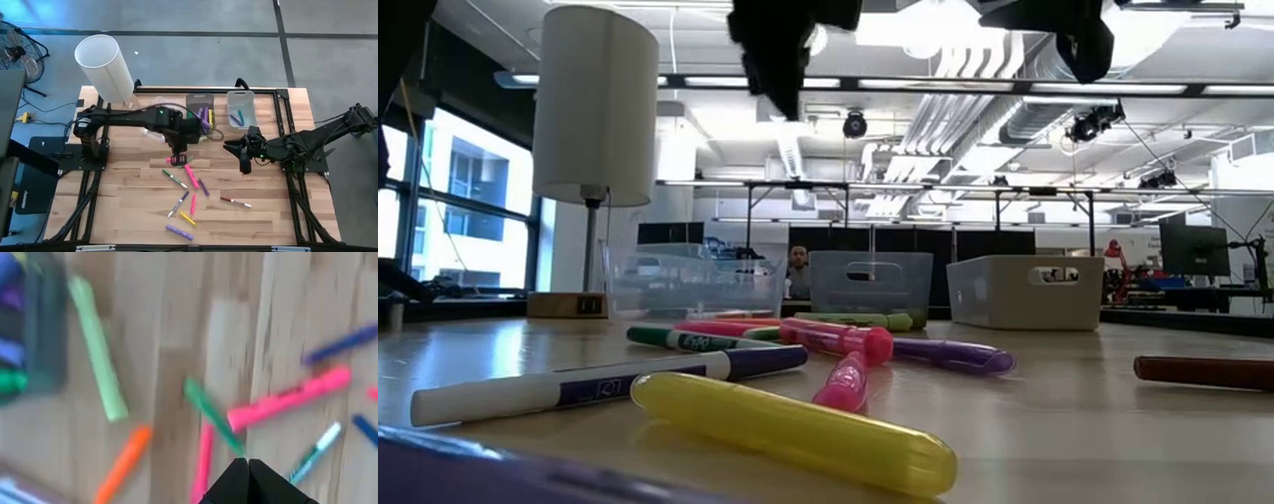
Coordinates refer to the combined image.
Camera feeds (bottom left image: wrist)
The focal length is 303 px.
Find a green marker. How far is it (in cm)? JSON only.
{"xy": [214, 415], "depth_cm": 27.9}
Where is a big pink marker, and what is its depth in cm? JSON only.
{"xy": [289, 400], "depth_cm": 27.2}
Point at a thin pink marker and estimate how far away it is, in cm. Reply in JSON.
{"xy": [202, 462], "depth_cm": 28.5}
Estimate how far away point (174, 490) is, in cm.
28.6
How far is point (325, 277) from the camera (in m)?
0.281
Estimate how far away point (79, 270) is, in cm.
26.1
